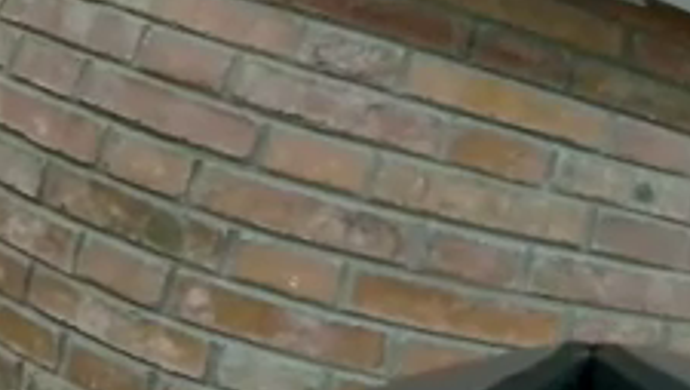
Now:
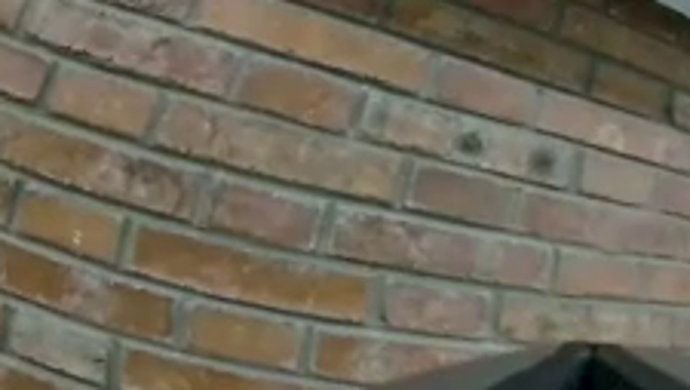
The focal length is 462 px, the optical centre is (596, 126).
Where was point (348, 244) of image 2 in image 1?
[544, 283]
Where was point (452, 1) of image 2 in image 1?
[623, 66]
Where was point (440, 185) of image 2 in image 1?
[619, 230]
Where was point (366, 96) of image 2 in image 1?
[557, 154]
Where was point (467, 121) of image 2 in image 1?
[640, 173]
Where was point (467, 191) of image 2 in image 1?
[642, 235]
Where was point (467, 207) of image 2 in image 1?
[642, 249]
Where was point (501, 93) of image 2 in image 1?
[667, 147]
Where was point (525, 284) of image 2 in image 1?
[689, 316]
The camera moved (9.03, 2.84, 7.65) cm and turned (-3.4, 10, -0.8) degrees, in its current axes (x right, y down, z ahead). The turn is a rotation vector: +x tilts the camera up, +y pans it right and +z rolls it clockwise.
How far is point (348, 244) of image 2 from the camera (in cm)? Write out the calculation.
In image 1: (544, 283)
Lens distortion: too large to triangulate
Depth by eye: about 39.9 cm
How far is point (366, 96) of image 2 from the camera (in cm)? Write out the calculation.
In image 1: (557, 154)
Lens distortion: too large to triangulate
Depth by eye: about 42.4 cm
